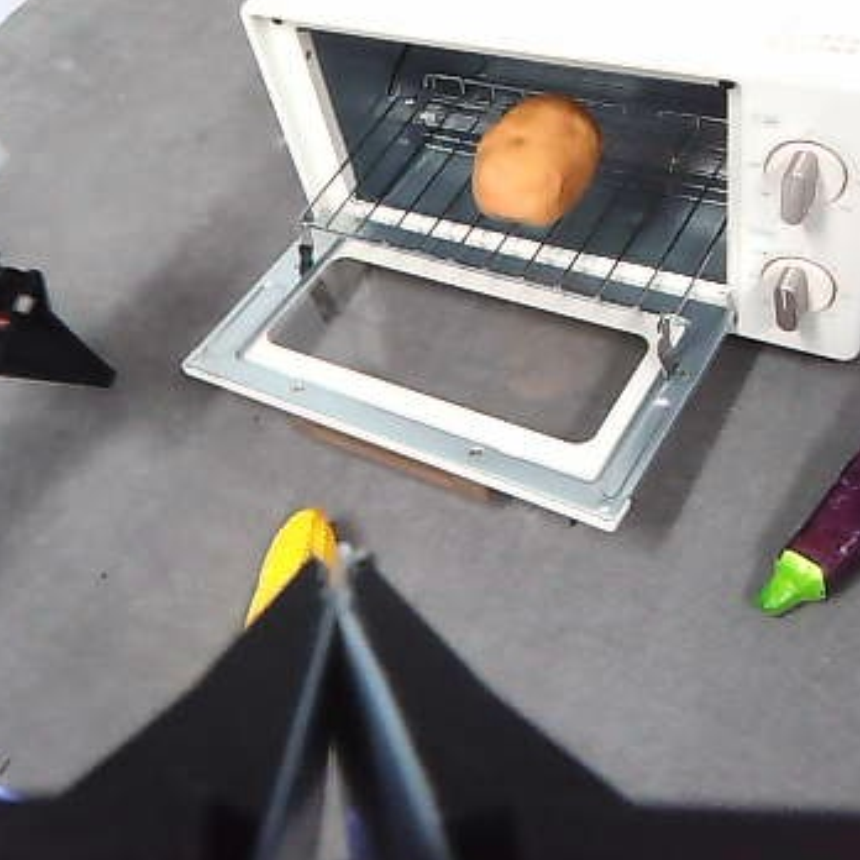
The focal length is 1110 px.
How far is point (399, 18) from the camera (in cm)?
59.3
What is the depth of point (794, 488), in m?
0.59
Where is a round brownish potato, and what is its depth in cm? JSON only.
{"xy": [537, 159], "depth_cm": 60.8}
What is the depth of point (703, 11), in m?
0.54
